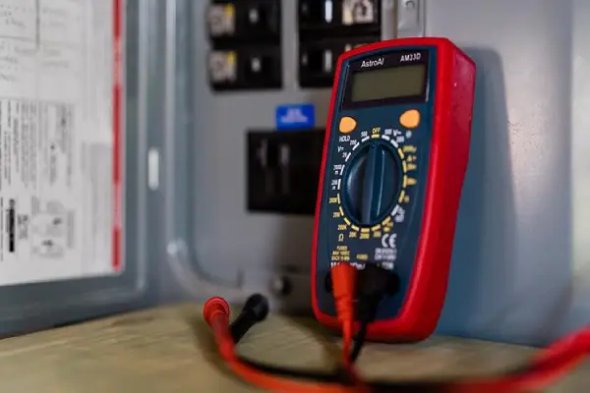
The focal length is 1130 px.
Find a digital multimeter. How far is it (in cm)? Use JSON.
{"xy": [394, 176], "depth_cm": 54.0}
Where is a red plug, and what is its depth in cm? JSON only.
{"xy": [345, 303], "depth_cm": 51.7}
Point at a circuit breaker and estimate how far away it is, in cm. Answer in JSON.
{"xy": [283, 170], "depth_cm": 66.4}
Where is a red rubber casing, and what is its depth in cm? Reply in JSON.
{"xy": [436, 191], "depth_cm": 52.8}
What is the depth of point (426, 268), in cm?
52.6
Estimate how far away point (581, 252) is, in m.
0.546
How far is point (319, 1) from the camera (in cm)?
65.0
